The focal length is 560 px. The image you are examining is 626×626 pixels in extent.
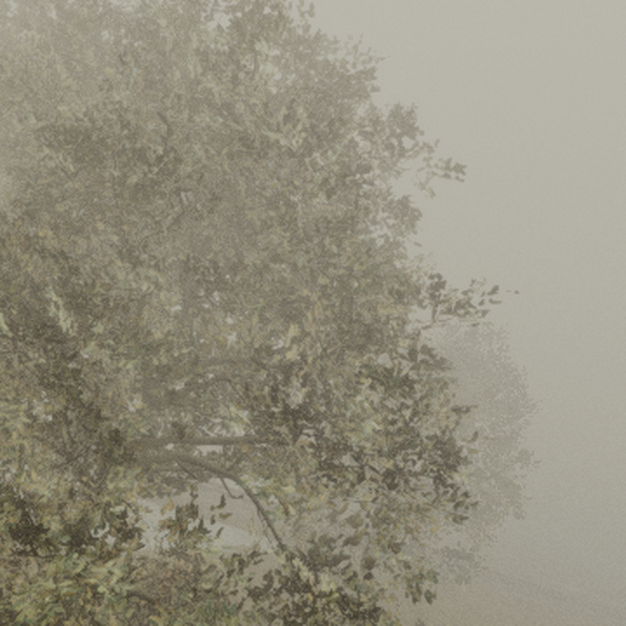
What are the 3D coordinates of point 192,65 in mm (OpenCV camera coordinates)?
(-1975, -4070, 8374)

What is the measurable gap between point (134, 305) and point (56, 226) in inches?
161

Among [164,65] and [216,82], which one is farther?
[164,65]

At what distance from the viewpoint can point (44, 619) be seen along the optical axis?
7667 millimetres

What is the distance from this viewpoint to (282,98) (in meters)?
10.4

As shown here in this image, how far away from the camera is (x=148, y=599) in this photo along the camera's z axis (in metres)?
11.7

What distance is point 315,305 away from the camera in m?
10.2

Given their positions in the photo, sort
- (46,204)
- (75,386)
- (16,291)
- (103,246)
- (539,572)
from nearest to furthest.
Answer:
1. (16,291)
2. (75,386)
3. (46,204)
4. (103,246)
5. (539,572)

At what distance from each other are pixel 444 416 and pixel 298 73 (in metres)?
6.82

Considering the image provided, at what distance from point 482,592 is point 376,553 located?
110 ft

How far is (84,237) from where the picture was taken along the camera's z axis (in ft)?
29.0

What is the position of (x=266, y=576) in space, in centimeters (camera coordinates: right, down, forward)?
(-97, 478, 1140)

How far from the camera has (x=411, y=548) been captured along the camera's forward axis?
1190 inches

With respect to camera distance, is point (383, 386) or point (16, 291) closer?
point (16, 291)

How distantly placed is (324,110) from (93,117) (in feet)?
14.2

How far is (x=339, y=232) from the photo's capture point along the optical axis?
940 centimetres

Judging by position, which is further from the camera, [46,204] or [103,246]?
[103,246]

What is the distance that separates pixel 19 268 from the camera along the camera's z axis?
7704 millimetres

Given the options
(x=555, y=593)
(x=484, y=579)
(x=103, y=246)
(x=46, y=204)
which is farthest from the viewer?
(x=555, y=593)

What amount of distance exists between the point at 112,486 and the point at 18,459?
1930 millimetres

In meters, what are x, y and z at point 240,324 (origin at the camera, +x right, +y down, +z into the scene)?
(-1.49, 0.13, 11.19)

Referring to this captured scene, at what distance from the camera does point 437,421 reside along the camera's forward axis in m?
10.9
